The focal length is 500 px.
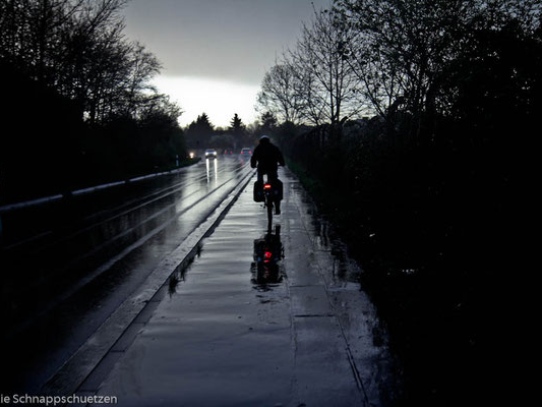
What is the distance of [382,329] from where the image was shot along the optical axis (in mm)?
4838

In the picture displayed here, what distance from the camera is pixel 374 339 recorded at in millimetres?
4582

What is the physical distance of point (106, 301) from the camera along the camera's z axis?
5929 mm

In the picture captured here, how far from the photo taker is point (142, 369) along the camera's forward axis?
4.03 metres

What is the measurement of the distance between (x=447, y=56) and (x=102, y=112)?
2935cm

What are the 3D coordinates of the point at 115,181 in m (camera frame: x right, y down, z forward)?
(-8.70, -1.22, 28.13)

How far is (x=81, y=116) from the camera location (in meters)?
25.1

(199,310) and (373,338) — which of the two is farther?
(199,310)

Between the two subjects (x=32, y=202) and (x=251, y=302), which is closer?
(x=251, y=302)

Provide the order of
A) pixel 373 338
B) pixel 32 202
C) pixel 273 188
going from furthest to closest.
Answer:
pixel 32 202 > pixel 273 188 > pixel 373 338

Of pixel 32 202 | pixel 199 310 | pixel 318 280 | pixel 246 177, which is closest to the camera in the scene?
pixel 199 310

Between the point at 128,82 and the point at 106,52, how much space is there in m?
7.67

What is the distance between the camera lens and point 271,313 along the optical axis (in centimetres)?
536

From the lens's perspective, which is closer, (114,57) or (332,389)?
(332,389)

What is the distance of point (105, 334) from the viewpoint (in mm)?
4862

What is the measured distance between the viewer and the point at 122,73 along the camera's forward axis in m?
32.3

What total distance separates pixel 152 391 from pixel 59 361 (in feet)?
3.52

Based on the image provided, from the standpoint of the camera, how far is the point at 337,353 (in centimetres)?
428

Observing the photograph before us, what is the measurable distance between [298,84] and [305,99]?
11.9 ft

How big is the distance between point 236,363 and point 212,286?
2476mm

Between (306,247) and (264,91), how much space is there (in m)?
46.8

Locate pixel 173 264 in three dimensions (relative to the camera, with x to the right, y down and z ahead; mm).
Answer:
(-1525, 946, 7845)

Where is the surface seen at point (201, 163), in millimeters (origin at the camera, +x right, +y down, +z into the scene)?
(-8913, -5181, 64686)
